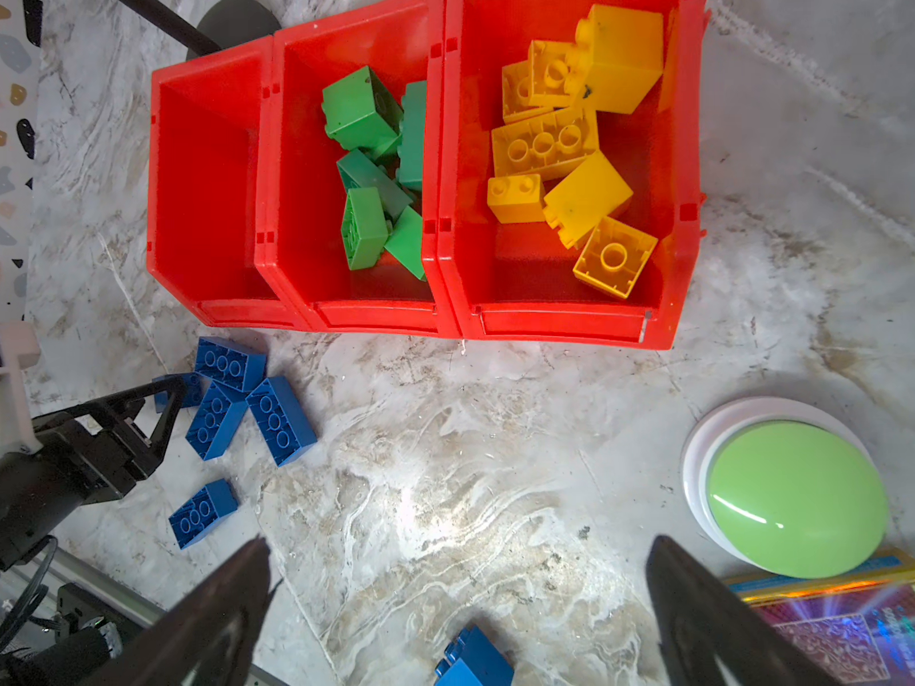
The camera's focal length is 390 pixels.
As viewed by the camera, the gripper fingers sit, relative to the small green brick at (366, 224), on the right.
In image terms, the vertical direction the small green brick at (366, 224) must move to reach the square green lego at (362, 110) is up.
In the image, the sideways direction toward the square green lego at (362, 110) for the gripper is left.
